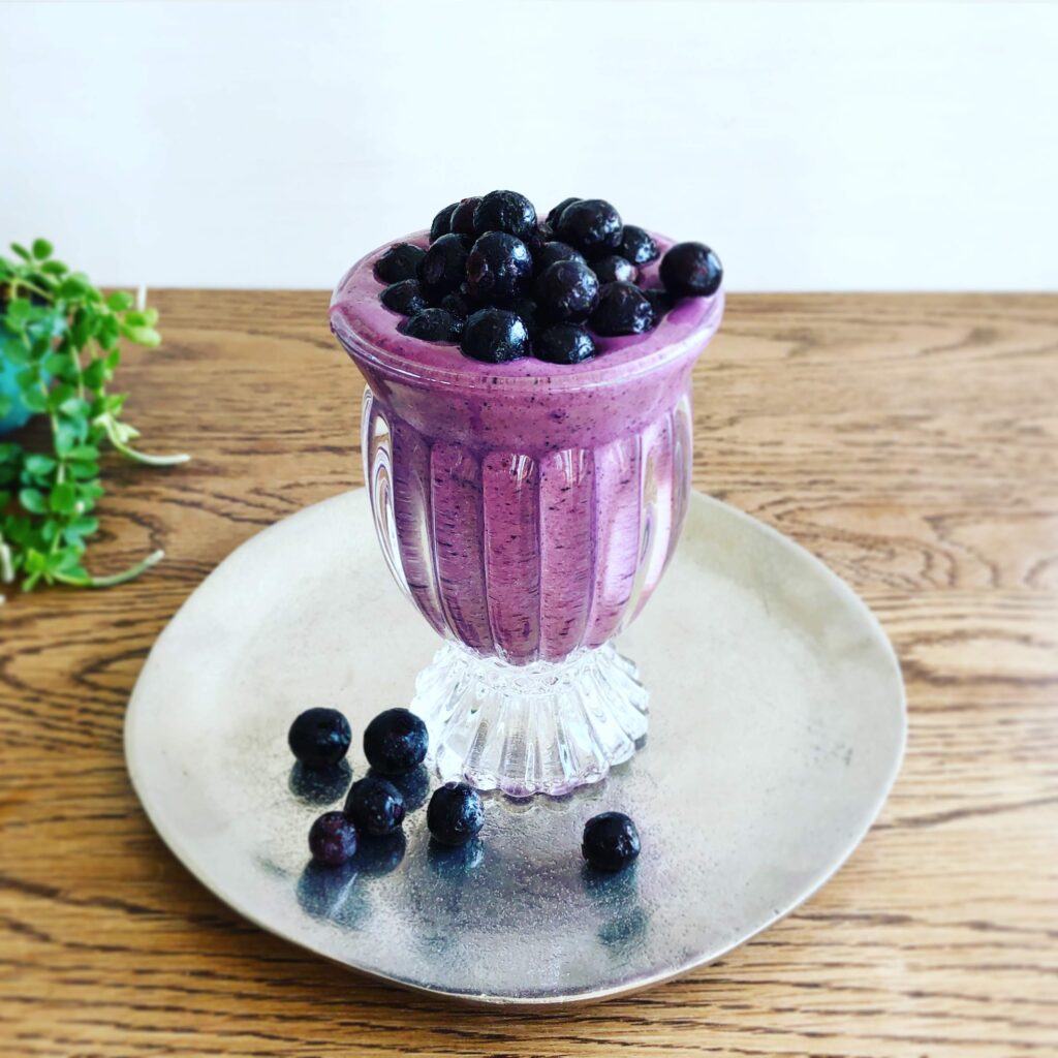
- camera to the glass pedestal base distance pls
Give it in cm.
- Approximately 47.3 cm
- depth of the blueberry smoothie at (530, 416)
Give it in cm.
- Approximately 39.5 cm
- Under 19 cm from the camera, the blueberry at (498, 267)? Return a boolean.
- False
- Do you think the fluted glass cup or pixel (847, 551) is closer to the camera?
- The fluted glass cup
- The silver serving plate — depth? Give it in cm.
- Approximately 42.7 cm
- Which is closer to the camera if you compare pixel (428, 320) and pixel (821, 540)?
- Pixel (428, 320)
